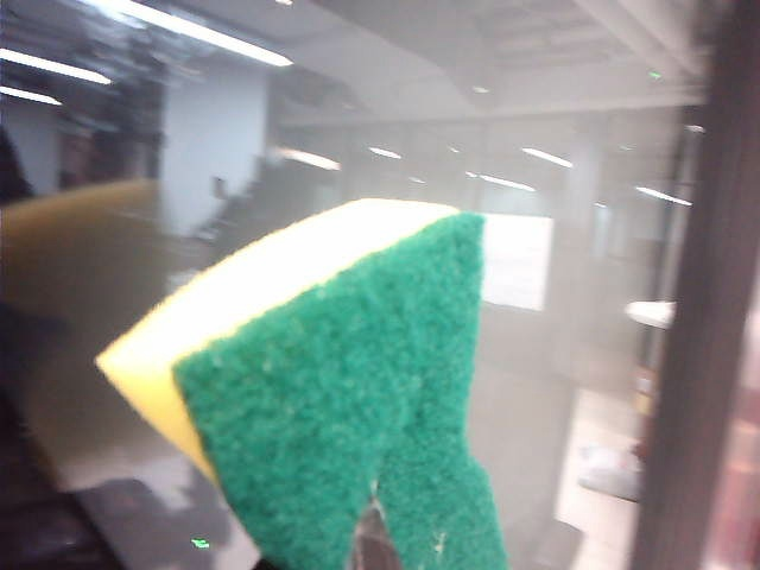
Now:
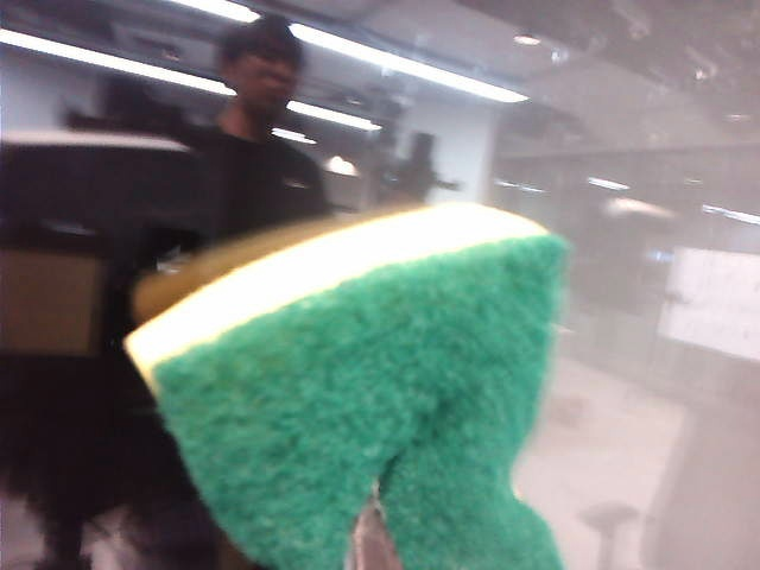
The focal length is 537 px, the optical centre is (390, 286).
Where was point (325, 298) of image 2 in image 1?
moved
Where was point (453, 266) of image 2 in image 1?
moved
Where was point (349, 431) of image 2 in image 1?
moved
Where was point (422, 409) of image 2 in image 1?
moved
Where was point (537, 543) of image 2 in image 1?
moved
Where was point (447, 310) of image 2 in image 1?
moved
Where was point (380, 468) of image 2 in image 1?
moved
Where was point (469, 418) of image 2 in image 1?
moved
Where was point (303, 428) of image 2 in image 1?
moved
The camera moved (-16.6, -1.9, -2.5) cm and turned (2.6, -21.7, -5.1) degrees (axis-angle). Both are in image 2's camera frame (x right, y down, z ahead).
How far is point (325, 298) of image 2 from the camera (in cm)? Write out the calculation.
Same point in image 1: it moved, so can't triangulate
Depth by eye ≈ 8.2 cm
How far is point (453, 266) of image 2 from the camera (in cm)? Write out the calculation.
Same point in image 1: it moved, so can't triangulate
Depth by eye ≈ 9.1 cm
